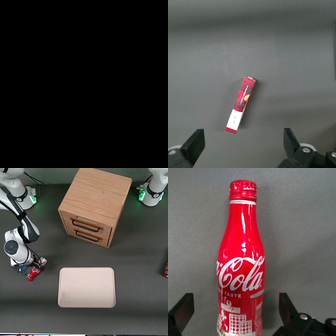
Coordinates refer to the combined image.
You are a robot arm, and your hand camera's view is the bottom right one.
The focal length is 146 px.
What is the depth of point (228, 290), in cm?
13.6
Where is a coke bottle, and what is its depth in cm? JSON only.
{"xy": [241, 268], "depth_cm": 13.1}
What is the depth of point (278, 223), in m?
0.175
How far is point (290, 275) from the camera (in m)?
0.184
